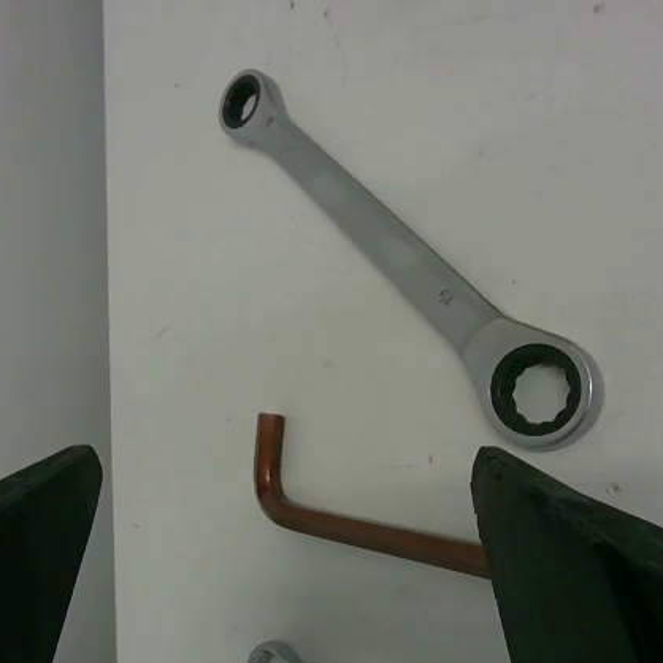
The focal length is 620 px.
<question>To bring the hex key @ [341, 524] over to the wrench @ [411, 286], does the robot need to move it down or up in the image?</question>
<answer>up</answer>
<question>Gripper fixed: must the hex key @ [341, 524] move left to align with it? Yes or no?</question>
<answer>yes</answer>
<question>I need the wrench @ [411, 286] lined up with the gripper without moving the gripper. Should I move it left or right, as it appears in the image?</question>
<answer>left</answer>
